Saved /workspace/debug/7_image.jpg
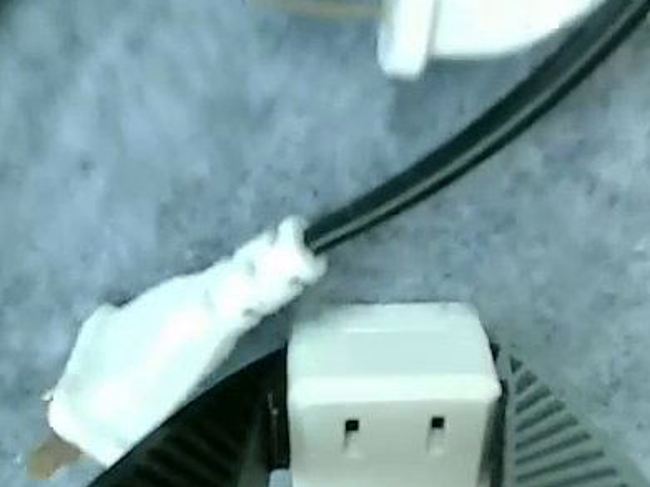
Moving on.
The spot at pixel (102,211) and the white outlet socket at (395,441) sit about 6 centimetres from each other.
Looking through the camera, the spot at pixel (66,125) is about 11 centimetres away.
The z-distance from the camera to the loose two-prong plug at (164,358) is 11 centimetres.
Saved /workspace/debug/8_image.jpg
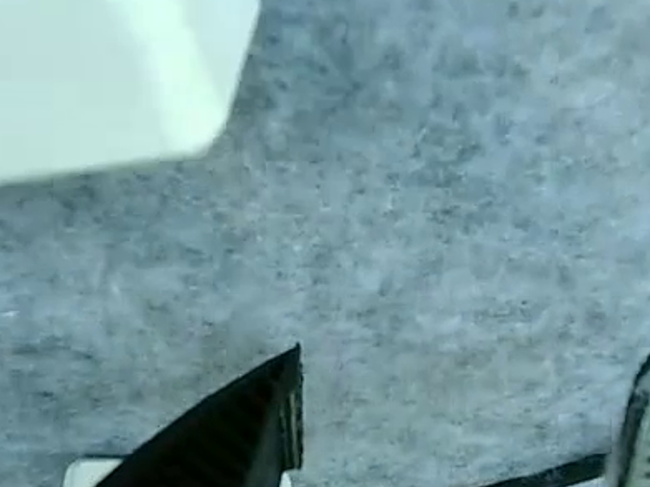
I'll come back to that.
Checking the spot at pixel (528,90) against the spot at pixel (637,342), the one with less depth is the spot at pixel (528,90).
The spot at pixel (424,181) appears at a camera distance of 11 centimetres.
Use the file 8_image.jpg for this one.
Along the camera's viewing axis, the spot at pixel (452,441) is 17 centimetres out.
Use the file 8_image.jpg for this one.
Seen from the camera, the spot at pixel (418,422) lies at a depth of 16 centimetres.
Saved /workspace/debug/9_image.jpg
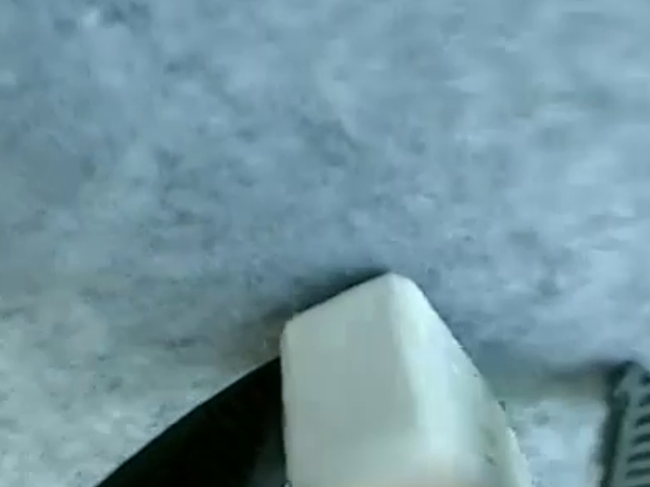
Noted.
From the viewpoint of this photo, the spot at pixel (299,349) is 10 centimetres away.
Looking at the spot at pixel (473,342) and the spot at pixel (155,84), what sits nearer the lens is the spot at pixel (155,84).
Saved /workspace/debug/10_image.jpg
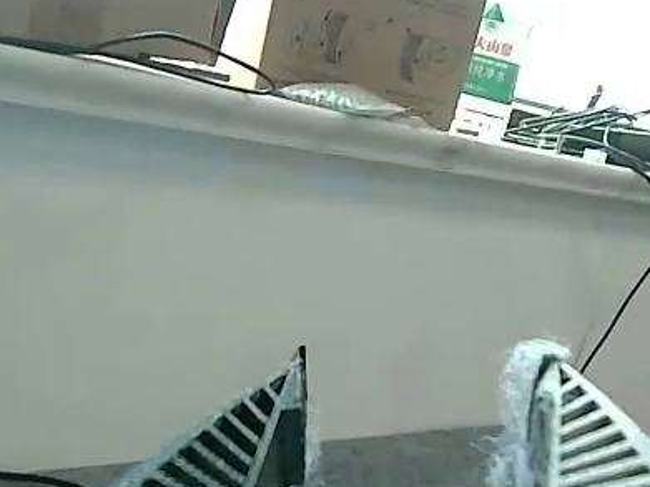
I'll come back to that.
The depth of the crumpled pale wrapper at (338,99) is 52 centimetres.
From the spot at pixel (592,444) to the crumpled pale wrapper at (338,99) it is 44 centimetres.
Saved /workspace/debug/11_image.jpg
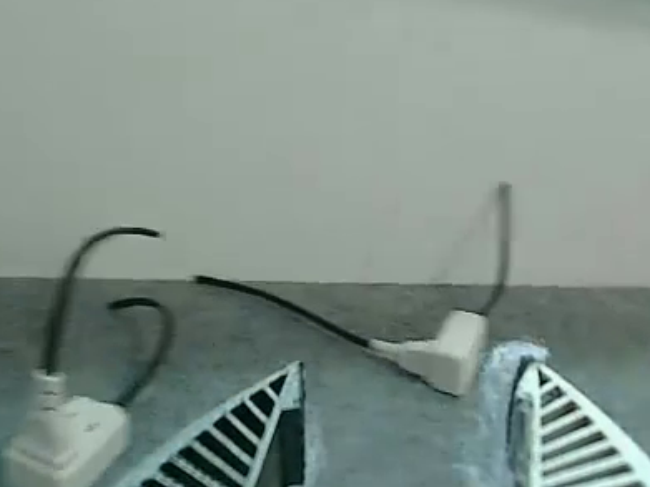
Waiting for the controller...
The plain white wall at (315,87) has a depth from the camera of 47 centimetres.
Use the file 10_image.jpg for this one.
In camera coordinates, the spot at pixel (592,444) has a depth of 10 centimetres.
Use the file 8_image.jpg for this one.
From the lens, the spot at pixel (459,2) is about 9 centimetres away.
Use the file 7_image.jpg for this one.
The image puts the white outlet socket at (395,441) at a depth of 11 centimetres.
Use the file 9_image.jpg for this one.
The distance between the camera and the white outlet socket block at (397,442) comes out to 9 centimetres.
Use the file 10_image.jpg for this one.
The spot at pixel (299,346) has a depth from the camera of 58 centimetres.
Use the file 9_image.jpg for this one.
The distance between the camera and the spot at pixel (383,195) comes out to 10 centimetres.
